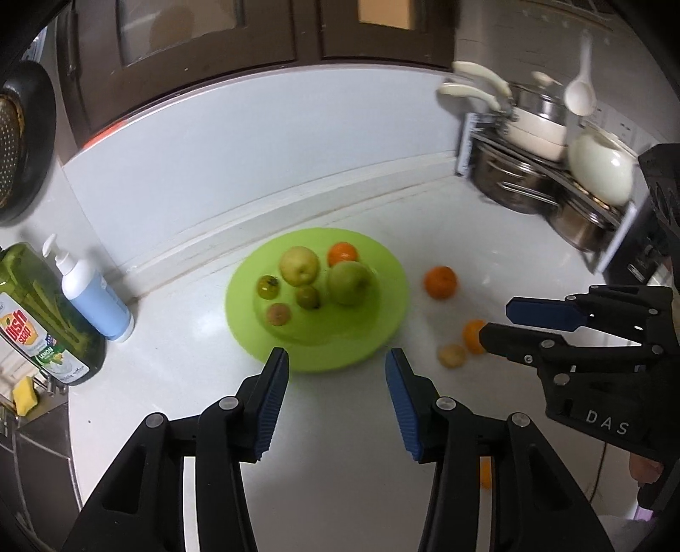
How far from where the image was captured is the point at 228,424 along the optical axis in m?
0.067

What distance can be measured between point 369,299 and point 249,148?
262mm

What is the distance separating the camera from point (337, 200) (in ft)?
1.427

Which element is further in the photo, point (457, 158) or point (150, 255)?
point (457, 158)

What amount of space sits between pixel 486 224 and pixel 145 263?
58.1 centimetres

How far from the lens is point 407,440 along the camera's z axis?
0.242 feet

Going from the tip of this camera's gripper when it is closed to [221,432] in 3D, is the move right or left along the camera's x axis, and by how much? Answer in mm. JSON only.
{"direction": "left", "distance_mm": 33}

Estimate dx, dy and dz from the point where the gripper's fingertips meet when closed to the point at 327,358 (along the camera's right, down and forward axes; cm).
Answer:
(-0.9, 3.4, 12.1)

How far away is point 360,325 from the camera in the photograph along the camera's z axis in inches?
11.14

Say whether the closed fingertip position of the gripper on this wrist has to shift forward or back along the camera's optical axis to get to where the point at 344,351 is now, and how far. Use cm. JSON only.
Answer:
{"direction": "forward", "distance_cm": 12.5}

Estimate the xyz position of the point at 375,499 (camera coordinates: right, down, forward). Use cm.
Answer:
(3.4, 18.4, 17.2)

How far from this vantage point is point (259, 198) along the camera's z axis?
0.373 metres

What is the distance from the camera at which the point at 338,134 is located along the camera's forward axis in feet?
1.191

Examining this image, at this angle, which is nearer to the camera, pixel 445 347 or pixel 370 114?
pixel 445 347

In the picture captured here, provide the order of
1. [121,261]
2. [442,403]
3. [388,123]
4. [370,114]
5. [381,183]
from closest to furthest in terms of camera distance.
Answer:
[442,403] < [121,261] < [370,114] < [388,123] < [381,183]

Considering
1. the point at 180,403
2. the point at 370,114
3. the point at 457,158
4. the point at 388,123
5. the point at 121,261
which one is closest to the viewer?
the point at 180,403

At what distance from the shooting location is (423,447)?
0.063 m

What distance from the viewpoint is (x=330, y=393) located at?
243mm

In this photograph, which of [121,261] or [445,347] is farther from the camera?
[121,261]

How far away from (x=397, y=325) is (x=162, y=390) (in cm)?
28.2

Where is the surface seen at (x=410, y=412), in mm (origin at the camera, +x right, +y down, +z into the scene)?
(24, 41, 76)

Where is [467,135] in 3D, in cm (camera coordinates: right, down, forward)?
(28.5, -33.5, 44.7)

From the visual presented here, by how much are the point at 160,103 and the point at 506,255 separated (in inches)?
21.96

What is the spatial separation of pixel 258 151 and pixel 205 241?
0.506 ft

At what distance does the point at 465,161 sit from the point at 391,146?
0.692 ft

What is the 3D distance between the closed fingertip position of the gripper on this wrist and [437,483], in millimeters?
87

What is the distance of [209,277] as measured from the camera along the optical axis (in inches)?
14.02
